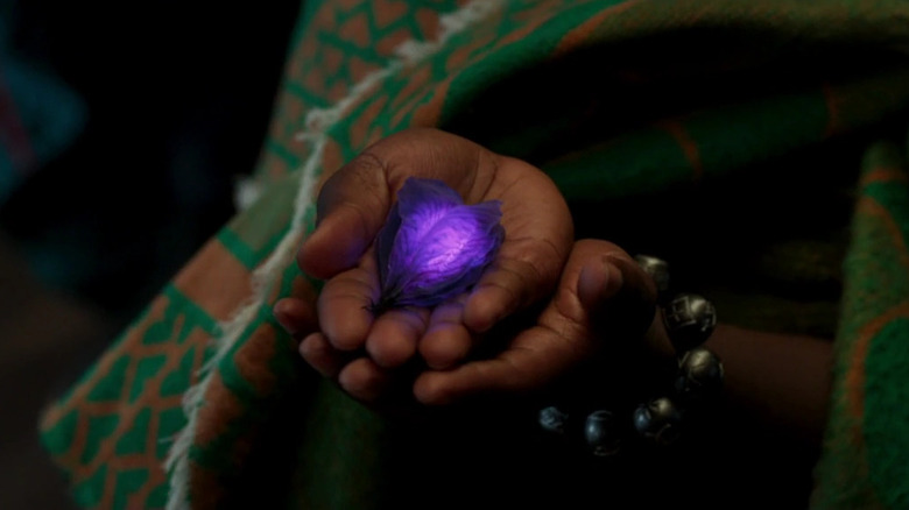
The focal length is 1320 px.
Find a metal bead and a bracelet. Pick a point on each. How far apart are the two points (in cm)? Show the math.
Metal bead: at (689, 320), depth ≈ 43.7 cm
Bracelet: at (677, 392), depth ≈ 44.1 cm
Difference across the image ≈ 2.5 cm
Depth difference = 44.1 - 43.7 = 0.4 cm
Distance = sqrt(difference across the image^2 + depth difference^2) = sqrt(2.5^2 + 0.4^2) = 2.5 cm
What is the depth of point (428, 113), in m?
0.47
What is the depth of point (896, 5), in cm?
48.0
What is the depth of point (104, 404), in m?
0.55
